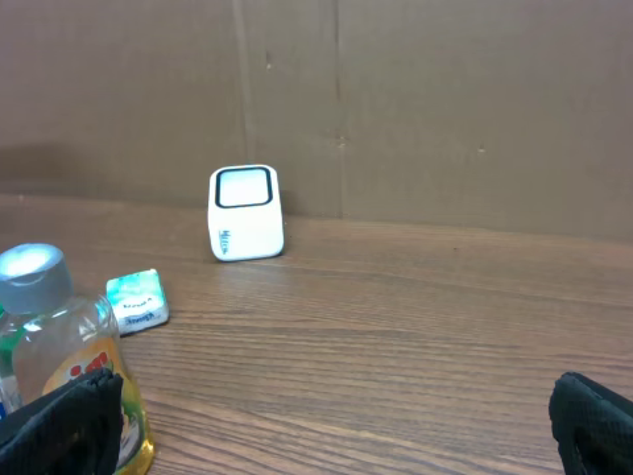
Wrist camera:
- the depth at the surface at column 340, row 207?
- 651 mm from the camera.
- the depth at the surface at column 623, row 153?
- 500 mm from the camera.
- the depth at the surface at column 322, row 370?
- 364 mm from the camera.
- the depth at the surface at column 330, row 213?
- 661 mm from the camera.
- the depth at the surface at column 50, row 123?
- 760 mm from the camera.
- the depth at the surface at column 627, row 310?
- 406 mm from the camera.
